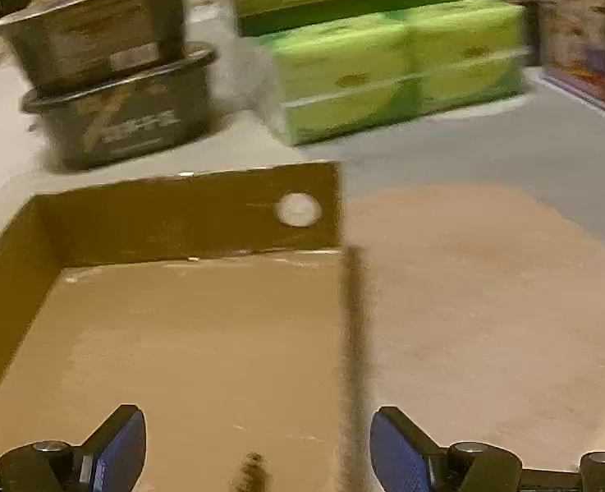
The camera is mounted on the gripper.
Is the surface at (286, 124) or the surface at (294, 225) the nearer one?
surface at (294, 225)

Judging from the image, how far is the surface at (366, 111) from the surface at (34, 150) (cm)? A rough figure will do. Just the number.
39

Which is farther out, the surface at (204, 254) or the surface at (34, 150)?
surface at (34, 150)

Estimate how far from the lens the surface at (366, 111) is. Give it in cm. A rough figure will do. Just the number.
56

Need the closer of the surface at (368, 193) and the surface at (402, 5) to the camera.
surface at (368, 193)

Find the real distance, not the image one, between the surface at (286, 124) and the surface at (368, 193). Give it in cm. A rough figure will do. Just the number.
12

